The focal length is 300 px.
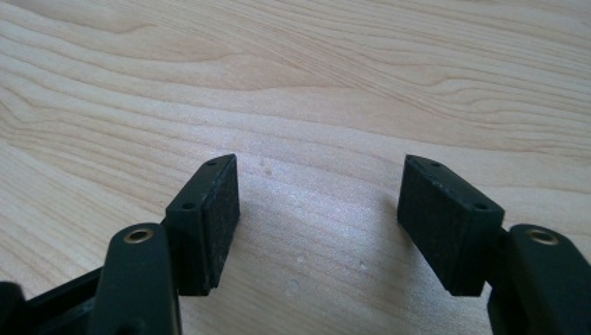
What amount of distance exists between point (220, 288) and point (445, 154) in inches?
3.90

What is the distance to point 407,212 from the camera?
0.098m

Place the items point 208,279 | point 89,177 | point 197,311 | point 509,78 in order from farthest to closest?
point 509,78
point 89,177
point 197,311
point 208,279

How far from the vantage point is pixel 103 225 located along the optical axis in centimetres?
10.8

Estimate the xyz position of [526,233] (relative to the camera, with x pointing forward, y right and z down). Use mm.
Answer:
(65, 50, 14)

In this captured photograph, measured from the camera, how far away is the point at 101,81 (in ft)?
0.463

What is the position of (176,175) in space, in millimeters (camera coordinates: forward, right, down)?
(118, -46, 3)

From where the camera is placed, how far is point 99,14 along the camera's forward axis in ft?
0.537

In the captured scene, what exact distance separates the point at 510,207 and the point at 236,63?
131mm

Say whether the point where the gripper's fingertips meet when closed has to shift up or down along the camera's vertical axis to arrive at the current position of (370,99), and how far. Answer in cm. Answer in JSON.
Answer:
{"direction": "up", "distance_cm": 3.7}

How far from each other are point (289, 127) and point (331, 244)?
0.052 metres

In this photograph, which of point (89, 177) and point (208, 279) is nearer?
point (208, 279)

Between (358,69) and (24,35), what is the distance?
6.76 inches

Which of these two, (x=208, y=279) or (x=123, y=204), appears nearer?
(x=208, y=279)

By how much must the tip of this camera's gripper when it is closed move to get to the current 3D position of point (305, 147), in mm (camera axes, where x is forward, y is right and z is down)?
(12, -4, -15)

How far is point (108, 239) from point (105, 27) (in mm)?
118

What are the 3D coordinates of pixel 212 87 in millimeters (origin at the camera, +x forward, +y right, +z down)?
(139, -38, -37)

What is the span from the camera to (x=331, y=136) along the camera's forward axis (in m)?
0.127

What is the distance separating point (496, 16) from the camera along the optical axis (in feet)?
0.534

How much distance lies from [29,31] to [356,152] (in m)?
0.178

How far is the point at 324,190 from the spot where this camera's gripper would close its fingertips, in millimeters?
4

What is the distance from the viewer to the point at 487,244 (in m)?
0.068

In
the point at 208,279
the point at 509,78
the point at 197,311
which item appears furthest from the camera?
the point at 509,78

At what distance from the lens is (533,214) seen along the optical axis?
0.110 metres

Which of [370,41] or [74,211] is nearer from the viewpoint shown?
[74,211]

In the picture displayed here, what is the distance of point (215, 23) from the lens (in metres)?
0.161

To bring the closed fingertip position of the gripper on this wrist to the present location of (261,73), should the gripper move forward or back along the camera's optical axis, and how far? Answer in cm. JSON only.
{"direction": "forward", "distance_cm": 3.1}
